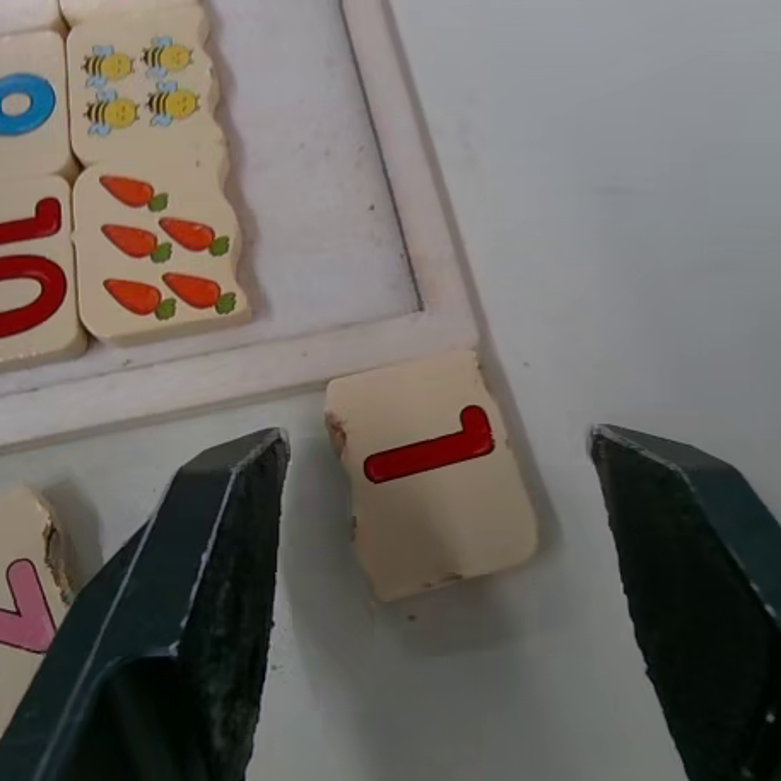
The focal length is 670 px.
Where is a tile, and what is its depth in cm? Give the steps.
Pixel: (440, 505)
Edges: (399, 366), (458, 580)
Apparent size = √((458 - 399)² + (580 - 366)²) = 222 px
Real size ≈ 3.5 cm
Distance from the camera = focal length · real size / apparent size = 670 · 3.5 / 222 = 10.6 cm
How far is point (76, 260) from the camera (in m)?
0.116
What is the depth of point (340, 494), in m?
0.105
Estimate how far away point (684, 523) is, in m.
0.076
